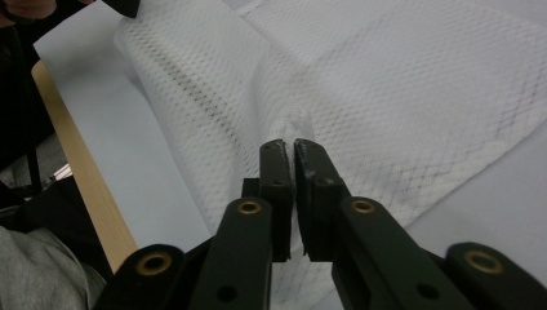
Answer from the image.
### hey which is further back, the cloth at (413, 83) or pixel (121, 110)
pixel (121, 110)

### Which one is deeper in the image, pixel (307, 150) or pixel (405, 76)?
pixel (405, 76)

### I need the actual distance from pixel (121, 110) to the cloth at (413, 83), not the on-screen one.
27.3 centimetres

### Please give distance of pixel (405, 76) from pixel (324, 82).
6.3 centimetres

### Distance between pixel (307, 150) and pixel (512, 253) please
12.7 centimetres

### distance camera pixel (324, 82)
23.6 centimetres

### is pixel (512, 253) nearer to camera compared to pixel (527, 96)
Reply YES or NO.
YES

